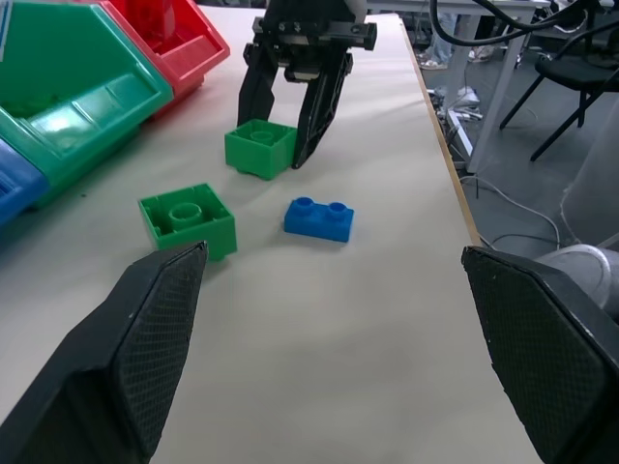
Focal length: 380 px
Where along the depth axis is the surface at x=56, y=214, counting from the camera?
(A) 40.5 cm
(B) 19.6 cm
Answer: (B) 19.6 cm
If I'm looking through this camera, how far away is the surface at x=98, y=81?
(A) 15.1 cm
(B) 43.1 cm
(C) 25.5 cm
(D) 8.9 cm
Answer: (C) 25.5 cm
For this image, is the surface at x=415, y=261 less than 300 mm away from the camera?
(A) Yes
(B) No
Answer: (A) Yes
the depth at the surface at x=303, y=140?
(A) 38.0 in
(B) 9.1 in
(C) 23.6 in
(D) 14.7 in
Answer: (B) 9.1 in
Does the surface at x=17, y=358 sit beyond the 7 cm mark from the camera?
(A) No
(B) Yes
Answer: (B) Yes
